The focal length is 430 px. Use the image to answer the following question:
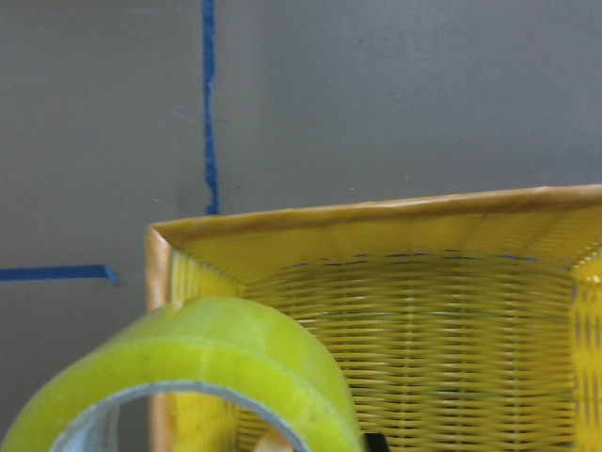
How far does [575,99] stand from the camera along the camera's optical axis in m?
0.285

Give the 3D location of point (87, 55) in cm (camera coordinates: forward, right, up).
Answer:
(35.8, -17.7, 14.0)

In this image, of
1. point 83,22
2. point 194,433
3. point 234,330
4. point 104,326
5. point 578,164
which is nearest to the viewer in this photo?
point 234,330

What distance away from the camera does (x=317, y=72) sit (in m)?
0.320

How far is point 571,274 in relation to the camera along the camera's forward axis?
0.266m

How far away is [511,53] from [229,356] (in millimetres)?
285

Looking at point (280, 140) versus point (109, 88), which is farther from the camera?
point (109, 88)

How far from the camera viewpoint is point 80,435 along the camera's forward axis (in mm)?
115

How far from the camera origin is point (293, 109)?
32.1 cm

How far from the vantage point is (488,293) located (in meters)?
0.276

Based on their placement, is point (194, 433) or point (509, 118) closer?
point (194, 433)

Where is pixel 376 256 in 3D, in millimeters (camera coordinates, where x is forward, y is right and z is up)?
(287, 49, -21)

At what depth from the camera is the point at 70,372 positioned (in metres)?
0.114

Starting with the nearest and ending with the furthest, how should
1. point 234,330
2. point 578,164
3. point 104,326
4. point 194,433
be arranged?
1. point 234,330
2. point 194,433
3. point 578,164
4. point 104,326

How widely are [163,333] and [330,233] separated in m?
0.146

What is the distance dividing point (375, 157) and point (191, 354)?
22.5 cm

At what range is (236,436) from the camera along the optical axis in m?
0.293

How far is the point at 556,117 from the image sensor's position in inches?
11.27

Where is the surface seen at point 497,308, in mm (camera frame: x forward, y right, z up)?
(274, 123, -53)

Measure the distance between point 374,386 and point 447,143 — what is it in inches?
6.67

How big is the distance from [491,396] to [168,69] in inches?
12.91

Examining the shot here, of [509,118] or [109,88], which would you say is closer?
[509,118]

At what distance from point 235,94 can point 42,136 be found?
6.67 inches
